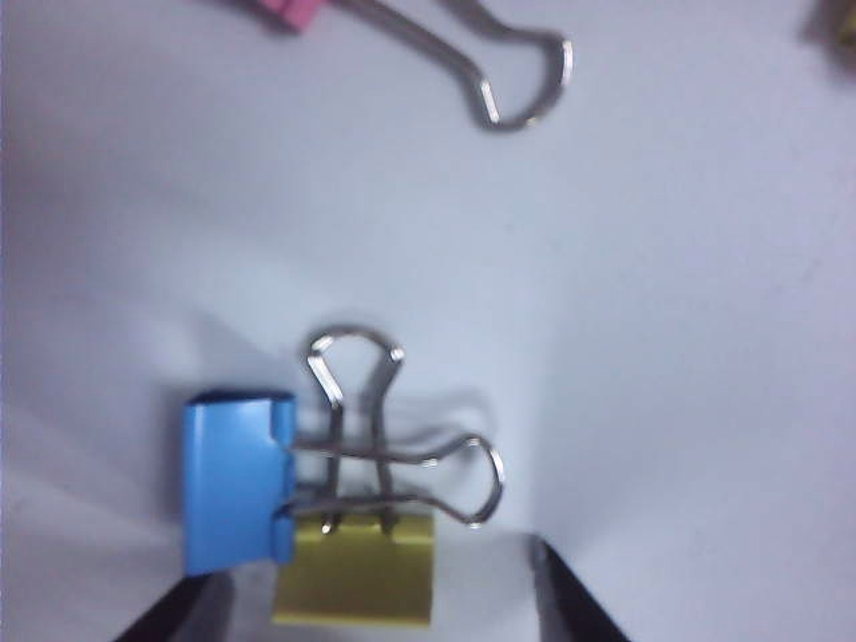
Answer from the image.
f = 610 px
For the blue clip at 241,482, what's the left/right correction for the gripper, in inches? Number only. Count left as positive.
0.8
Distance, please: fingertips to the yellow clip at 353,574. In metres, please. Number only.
0.005
